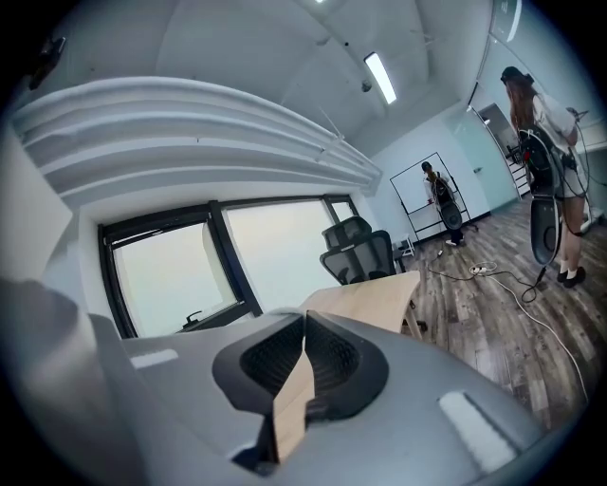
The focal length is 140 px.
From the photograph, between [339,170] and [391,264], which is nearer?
[391,264]

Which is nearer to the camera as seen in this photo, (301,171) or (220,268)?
(220,268)

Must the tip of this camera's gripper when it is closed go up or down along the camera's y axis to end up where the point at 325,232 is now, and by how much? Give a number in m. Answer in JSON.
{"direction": "up", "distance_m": 0.113}

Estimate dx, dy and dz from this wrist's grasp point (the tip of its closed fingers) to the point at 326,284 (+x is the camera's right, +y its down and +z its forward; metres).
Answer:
(0.258, 0.463, 1.549)

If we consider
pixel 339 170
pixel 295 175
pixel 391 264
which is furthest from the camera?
pixel 339 170

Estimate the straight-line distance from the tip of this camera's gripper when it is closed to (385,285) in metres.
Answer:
0.74

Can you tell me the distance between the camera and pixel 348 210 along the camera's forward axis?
2767 millimetres

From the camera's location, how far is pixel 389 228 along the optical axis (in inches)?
124.03

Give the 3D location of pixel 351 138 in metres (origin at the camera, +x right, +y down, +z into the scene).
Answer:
(1.176, -2.642, 3.133)

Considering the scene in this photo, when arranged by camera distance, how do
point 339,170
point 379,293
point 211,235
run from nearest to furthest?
point 379,293, point 211,235, point 339,170

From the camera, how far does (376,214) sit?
330.9cm

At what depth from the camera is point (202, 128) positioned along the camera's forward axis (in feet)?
2.00

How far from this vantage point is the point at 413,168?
240.7 cm

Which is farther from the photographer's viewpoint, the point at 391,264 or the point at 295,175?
the point at 295,175

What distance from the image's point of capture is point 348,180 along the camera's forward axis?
253.4cm

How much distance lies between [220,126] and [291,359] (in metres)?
1.12

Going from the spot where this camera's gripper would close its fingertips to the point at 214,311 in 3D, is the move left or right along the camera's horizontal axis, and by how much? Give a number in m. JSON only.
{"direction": "left", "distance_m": 0.662}

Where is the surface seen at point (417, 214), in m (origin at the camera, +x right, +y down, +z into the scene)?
(2.417, -0.559, 2.608)

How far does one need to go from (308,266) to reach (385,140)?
3.33m

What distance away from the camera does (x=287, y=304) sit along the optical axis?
49.31 inches

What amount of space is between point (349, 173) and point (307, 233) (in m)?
1.46

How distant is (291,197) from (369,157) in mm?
2599

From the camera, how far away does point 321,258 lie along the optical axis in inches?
41.53

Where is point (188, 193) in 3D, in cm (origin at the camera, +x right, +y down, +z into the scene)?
(-81.8, -33.3, 81.0)

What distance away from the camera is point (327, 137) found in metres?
1.23

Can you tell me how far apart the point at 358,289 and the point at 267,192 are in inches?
47.58

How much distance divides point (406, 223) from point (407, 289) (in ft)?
9.92
